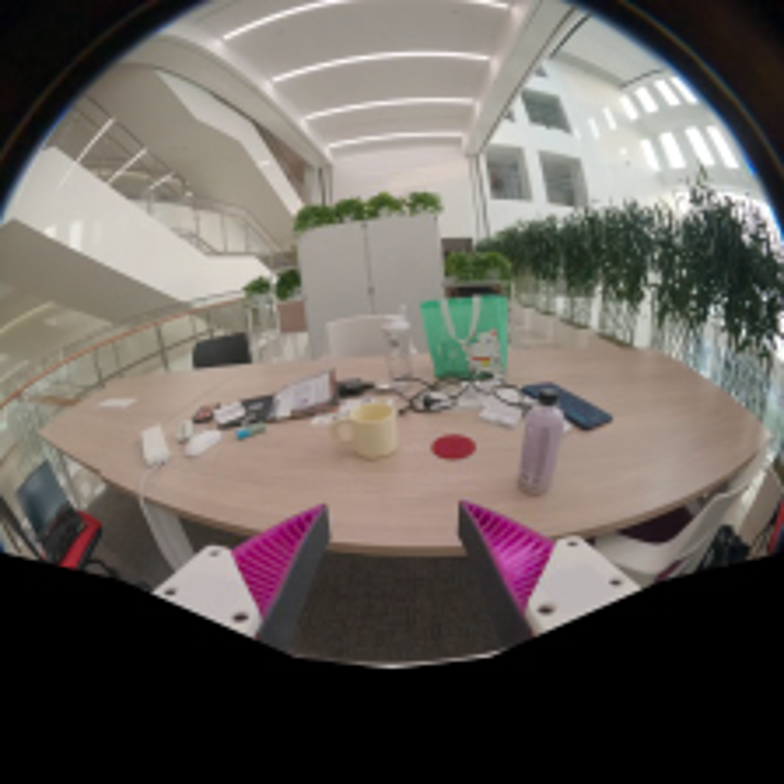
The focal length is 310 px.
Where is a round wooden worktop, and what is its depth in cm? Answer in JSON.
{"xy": [614, 474], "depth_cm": 44.8}
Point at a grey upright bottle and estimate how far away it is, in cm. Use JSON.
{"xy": [540, 446], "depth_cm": 41.8}
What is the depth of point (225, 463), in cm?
61.6
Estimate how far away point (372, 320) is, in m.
1.424
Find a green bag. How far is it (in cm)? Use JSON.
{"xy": [463, 334], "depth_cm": 93.3}
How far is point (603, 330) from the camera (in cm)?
292.8
